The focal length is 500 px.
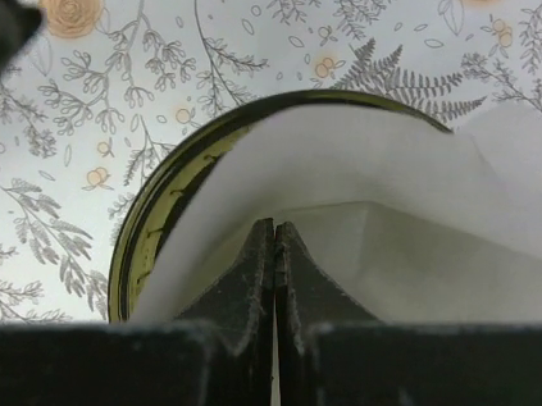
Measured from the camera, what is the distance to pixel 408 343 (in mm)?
34

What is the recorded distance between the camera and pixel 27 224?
1.069ft

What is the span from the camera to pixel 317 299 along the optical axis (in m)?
0.090

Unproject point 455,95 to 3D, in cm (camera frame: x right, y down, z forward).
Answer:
(12.3, -7.2, 32.8)

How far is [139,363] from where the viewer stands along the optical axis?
3.3cm

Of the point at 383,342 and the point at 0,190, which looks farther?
the point at 0,190

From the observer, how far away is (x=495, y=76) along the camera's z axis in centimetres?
32.7

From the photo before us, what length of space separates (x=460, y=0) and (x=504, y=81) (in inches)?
2.41

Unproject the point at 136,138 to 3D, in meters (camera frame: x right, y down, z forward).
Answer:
(-0.086, -0.041, 0.320)

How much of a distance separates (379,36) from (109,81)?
175mm

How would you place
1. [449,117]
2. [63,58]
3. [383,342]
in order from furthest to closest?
[449,117] → [63,58] → [383,342]

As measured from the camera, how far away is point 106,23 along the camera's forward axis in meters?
0.307

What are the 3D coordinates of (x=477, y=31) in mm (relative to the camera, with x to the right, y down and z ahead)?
(136, -113, 321)

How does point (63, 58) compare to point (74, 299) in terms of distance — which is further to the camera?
point (74, 299)

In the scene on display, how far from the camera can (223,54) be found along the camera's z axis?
1.032 ft

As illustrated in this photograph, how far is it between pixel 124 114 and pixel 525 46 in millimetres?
268

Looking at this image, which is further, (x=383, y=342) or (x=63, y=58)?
(x=63, y=58)

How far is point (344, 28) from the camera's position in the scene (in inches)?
12.45

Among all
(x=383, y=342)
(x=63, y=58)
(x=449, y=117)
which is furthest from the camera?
(x=449, y=117)

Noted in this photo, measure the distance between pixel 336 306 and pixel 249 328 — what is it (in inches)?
0.71

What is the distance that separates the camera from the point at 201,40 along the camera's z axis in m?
0.312

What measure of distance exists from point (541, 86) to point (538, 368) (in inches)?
13.88
